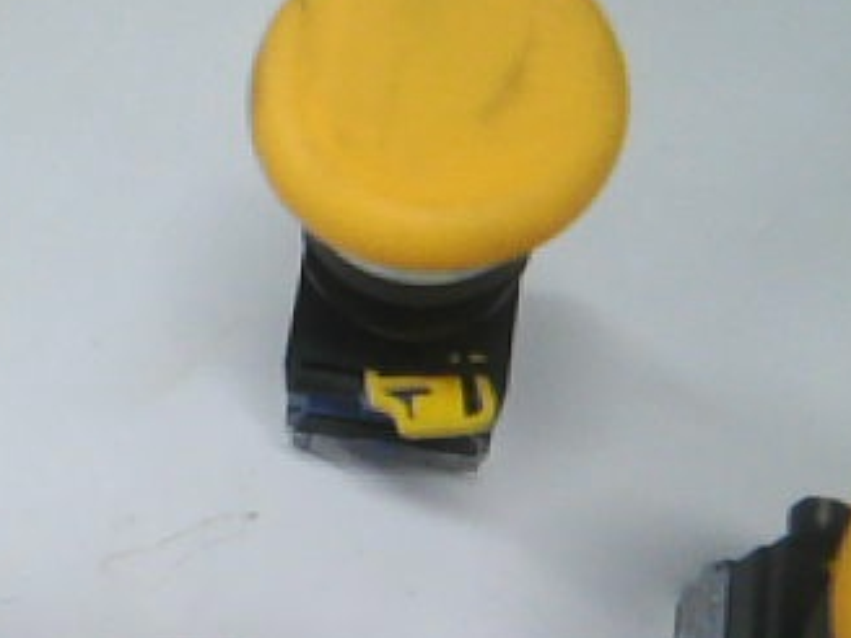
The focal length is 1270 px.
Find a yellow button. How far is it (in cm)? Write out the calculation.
Position in the image: (442, 81)
Edges: (252, 101), (626, 101)
Size in the image = 626 - 252 = 374 px
Real size ≈ 3.7 cm
Depth = focal length * real size / size in the image = 1270 * 3.7 / 374 = 12.6 cm
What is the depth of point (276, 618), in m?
0.188
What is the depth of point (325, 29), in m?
0.129
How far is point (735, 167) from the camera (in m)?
0.207
